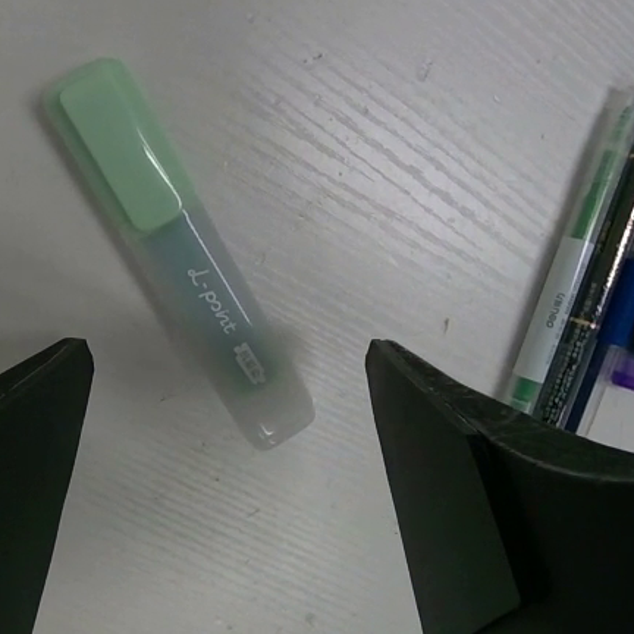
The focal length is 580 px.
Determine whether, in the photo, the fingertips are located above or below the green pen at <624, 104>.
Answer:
below
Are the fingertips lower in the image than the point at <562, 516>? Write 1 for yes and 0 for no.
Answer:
0
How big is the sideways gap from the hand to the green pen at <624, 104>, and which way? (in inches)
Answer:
right by 5.1 inches
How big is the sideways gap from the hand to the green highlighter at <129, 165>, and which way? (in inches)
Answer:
left by 1.0 inches
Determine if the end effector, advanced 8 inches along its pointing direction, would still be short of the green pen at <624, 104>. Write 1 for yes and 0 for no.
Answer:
0
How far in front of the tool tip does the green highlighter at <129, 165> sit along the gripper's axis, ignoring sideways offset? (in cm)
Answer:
3.6 centimetres
